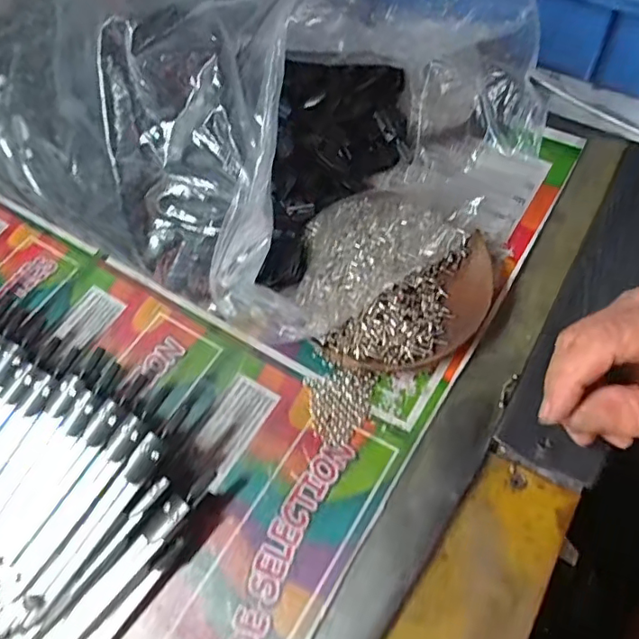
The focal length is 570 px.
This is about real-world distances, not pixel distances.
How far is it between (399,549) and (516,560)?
0.05 meters

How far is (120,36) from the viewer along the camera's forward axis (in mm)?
258

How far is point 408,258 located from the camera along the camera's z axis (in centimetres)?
30.9

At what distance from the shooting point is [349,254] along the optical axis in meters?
0.30

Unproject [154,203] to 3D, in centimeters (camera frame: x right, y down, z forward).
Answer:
(-8.4, -5.9, 28.7)

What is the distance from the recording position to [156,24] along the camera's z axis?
258 millimetres

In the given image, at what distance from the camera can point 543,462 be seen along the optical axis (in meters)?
0.27

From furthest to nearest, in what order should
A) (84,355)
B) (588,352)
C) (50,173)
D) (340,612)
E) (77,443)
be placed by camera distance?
(84,355)
(50,173)
(77,443)
(340,612)
(588,352)

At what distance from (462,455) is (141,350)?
187mm

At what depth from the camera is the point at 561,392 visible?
23.5 cm

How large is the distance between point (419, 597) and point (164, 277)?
7.84 inches

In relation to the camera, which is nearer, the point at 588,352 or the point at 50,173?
the point at 588,352

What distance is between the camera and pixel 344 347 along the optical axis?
29.8 centimetres

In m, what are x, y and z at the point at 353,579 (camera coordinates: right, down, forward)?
(0.015, 0.116, 0.254)

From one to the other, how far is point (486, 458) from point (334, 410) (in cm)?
7.9

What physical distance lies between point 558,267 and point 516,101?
104 mm

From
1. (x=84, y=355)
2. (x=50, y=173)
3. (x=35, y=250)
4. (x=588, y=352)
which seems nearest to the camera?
(x=588, y=352)

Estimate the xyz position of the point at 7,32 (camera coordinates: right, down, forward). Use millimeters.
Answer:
(-177, -163, 319)

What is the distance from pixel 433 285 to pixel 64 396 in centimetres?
20.2

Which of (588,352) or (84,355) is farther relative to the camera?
(84,355)

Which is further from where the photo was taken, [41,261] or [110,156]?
[41,261]

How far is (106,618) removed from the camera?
25.6 cm

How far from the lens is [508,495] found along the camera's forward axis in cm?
27.2
